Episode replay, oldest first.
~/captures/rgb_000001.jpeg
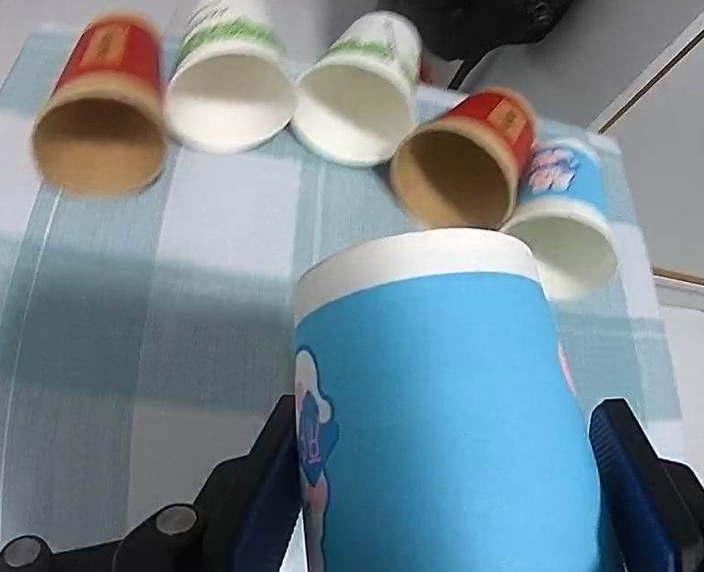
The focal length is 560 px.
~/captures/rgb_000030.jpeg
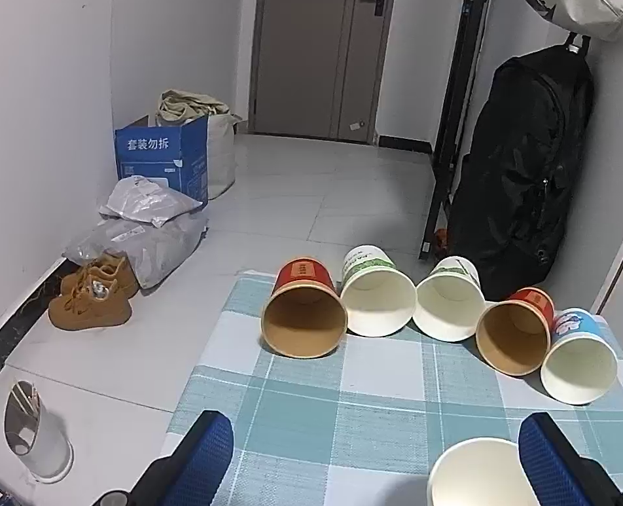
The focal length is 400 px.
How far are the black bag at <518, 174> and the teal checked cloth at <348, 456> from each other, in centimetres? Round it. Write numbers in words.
Forty-nine centimetres
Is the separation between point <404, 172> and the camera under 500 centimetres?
Yes
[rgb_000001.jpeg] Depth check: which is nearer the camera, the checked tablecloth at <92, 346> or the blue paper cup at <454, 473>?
The blue paper cup
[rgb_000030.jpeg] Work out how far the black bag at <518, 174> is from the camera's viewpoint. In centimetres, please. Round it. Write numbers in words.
Fifty-five centimetres
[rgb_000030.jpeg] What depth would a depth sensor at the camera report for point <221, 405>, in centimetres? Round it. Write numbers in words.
Twenty-nine centimetres
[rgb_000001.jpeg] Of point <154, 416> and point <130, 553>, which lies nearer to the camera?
Point <130, 553>
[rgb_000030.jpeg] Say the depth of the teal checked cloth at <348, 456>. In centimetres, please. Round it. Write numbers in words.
Twenty-five centimetres
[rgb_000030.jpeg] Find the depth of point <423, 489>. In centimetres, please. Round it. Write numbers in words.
Twenty-three centimetres
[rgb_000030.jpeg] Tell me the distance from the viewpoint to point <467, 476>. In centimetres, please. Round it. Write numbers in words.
Eighteen centimetres
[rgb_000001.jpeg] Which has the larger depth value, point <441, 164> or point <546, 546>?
Point <441, 164>
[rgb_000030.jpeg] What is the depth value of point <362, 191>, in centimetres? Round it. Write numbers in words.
One hundred eighty-eight centimetres
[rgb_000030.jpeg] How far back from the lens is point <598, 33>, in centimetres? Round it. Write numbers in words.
Forty centimetres
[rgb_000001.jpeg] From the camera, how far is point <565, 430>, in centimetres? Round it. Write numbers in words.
Nine centimetres
